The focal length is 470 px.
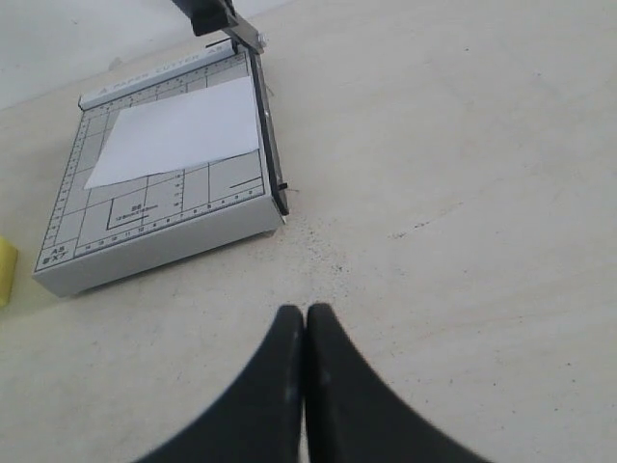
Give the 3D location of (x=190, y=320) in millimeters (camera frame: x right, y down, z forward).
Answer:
(-76, 72, 310)

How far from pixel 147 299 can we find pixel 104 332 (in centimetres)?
3.4

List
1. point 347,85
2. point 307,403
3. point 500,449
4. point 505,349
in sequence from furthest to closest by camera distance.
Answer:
point 347,85 → point 505,349 → point 500,449 → point 307,403

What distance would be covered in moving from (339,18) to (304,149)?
20.1 centimetres

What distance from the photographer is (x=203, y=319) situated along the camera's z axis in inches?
12.09

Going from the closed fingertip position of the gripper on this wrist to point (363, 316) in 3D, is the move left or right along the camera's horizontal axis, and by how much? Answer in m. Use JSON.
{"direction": "right", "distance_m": 0.033}

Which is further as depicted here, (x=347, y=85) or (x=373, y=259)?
(x=347, y=85)

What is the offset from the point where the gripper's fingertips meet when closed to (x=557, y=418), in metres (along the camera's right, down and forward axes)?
(0.112, 0.060, 0.092)

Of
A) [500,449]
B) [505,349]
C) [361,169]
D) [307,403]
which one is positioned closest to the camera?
[307,403]

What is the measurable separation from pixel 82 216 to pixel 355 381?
0.325 m

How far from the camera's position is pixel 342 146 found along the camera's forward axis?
14.80 inches

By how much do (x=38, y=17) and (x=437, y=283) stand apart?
0.541m

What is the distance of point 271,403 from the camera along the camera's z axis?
0.243 ft

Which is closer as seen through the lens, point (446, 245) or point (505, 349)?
point (505, 349)

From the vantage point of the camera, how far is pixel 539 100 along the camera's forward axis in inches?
13.43

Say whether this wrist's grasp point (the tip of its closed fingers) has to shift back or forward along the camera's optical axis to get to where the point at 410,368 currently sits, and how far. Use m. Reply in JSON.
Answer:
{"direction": "forward", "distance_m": 0.126}

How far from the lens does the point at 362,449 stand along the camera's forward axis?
6.2cm

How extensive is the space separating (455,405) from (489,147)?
177mm

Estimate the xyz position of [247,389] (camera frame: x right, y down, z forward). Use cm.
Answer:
(-1.0, 2.9, 7.9)

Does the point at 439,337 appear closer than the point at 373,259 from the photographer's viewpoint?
Yes

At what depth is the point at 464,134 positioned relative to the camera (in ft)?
1.124

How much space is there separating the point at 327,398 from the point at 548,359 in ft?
0.635

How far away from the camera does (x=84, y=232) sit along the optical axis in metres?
0.342

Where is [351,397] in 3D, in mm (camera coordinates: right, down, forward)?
(7, 30, 76)

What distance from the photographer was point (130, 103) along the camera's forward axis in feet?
1.468

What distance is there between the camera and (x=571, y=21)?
387 millimetres

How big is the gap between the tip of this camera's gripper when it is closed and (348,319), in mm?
160
